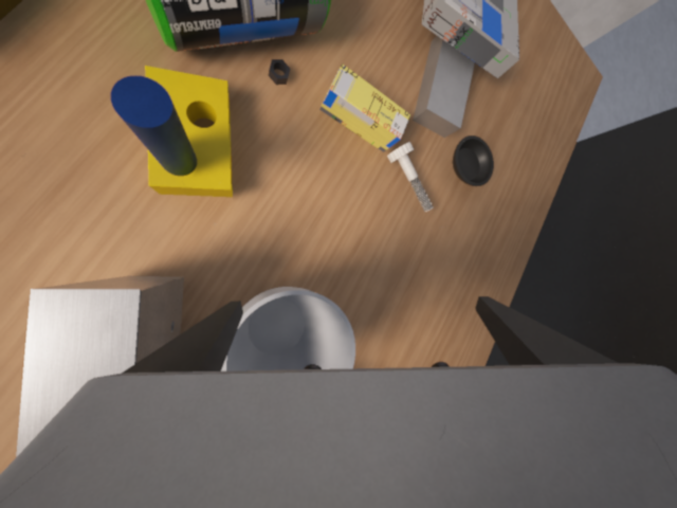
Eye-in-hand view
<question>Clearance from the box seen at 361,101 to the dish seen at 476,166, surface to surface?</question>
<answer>7 centimetres</answer>
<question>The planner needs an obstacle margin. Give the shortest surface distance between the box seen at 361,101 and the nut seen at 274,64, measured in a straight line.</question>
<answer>3 centimetres</answer>
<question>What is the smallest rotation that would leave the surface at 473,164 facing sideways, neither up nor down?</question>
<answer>90°</answer>
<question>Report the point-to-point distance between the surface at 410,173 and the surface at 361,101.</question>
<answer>8 centimetres</answer>
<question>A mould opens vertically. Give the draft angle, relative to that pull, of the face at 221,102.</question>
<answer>90°</answer>
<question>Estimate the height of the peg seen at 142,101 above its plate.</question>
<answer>7 centimetres</answer>
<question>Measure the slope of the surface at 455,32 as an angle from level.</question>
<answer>79°</answer>
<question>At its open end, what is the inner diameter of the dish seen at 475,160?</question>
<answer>5 centimetres</answer>
